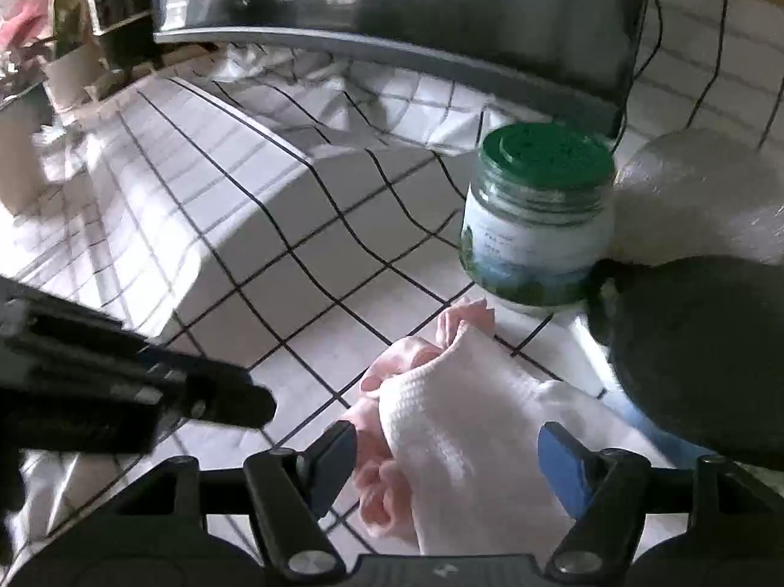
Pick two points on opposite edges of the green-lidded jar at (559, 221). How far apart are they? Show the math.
Actual size ≈ 7.2 cm
Edges: (465, 199), (613, 234)
Apparent size = sqrt((613 - 465)^2 + (234 - 199)^2) = 152 px
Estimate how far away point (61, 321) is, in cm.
10.2
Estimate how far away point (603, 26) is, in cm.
16.5
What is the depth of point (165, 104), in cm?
37.8
